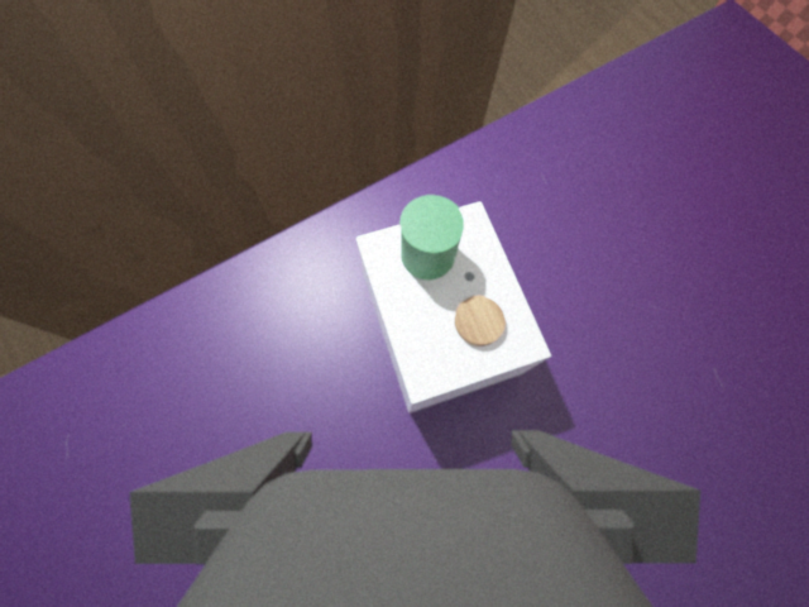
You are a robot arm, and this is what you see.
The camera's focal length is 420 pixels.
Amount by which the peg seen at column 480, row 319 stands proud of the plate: 7 mm
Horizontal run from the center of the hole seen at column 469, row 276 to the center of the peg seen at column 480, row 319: 35 mm
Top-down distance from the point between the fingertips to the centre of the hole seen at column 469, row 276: 123 mm
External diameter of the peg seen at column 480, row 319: 34 mm
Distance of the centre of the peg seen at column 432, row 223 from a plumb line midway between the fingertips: 133 mm
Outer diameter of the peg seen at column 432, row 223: 41 mm
